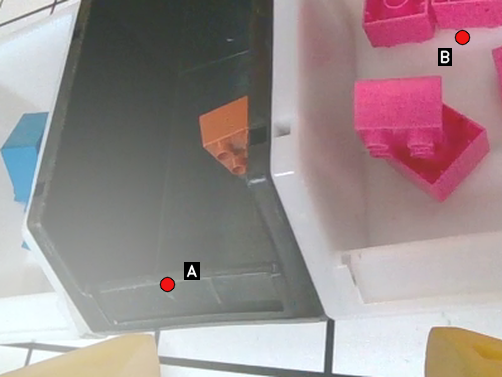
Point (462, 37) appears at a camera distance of 24 cm.
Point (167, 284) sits 22 cm from the camera.
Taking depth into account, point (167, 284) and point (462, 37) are 18 cm apart.
